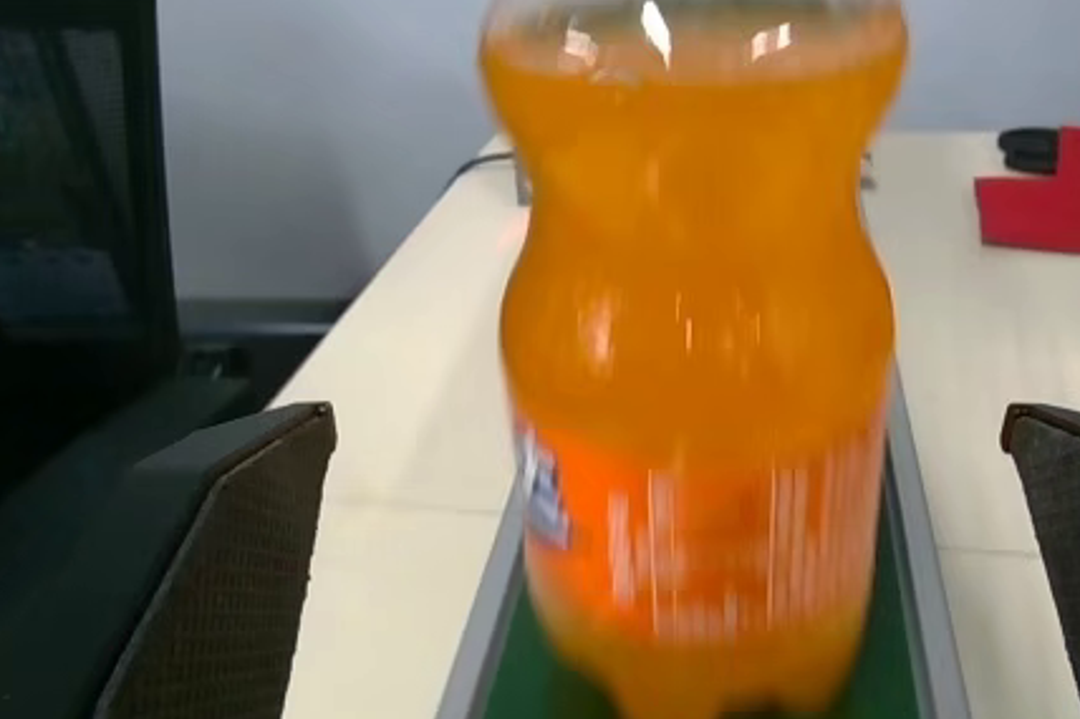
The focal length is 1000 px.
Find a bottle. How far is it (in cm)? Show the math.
Pixel: (748, 412)
Edges: (523, 251), (871, 251)
Apparent size = 871 - 523 = 348 px
True size ≈ 5.5 cm
Depth = focal length × true size / apparent size = 1000 × 5.5 / 348 = 15.8 cm
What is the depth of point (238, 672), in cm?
7.4
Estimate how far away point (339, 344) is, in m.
0.500
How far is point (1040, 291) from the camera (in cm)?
45.0
